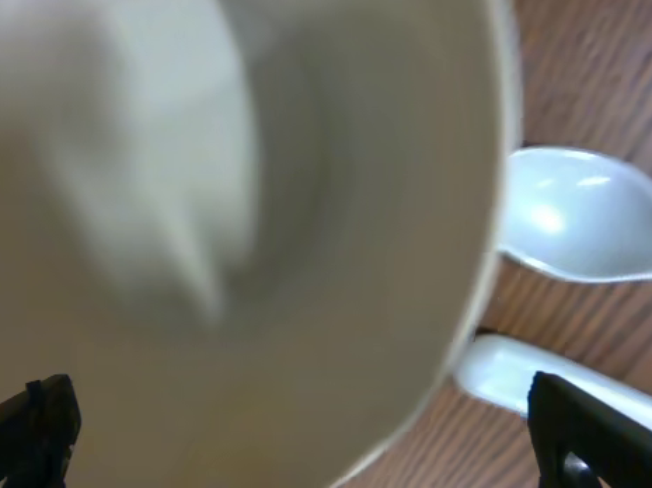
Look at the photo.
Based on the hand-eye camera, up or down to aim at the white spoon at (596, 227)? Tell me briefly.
Up, in its own frame.

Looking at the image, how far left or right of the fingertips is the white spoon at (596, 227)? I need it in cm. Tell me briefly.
8.0 cm right, approximately.

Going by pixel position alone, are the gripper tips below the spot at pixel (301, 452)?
No.

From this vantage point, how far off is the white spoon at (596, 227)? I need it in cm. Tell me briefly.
Approximately 11.9 cm.

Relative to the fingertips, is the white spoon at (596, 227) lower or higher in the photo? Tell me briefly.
In the photo, the white spoon at (596, 227) appears higher than the fingertips.

